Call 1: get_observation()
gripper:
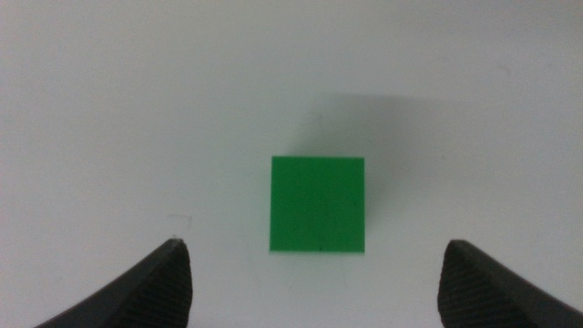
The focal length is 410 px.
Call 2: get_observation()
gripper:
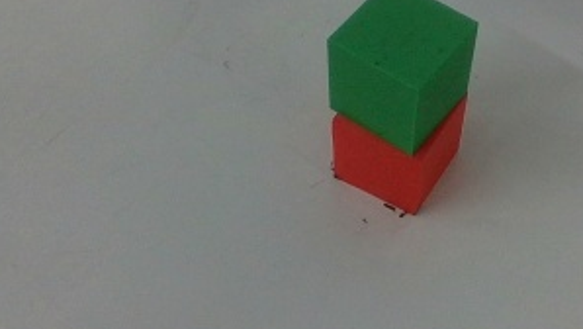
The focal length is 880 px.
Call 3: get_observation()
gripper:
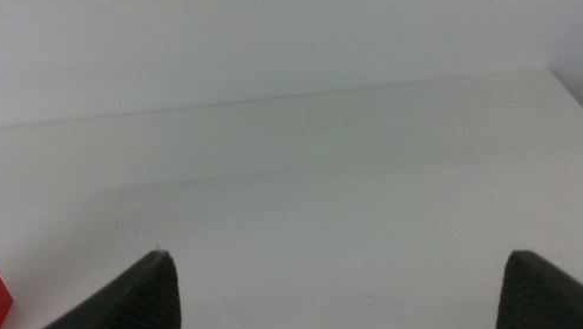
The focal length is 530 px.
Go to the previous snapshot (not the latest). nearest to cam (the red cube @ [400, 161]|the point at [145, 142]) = the red cube @ [400, 161]
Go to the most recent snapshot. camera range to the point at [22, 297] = 15.6 in
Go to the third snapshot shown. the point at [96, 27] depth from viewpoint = 23.7 in
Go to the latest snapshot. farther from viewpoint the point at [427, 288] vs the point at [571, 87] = the point at [571, 87]
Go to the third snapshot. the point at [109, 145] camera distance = 22.7 in
